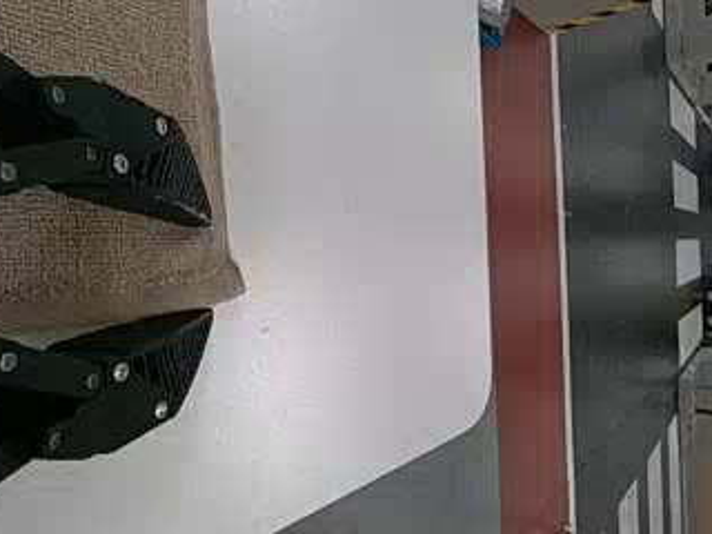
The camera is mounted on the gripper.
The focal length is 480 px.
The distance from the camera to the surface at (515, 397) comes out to 2.3 m.
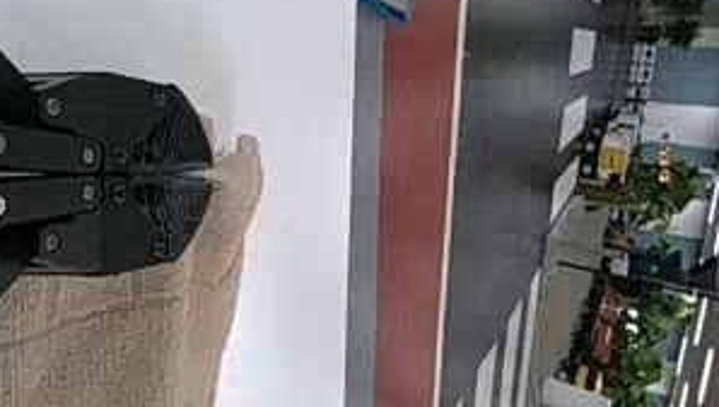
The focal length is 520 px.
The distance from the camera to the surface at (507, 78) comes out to 3.9 m.
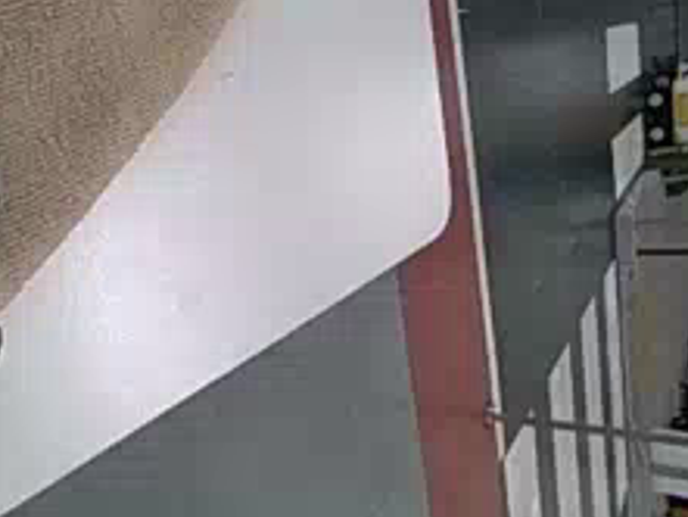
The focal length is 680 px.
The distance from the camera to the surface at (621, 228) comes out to 6.4 m.
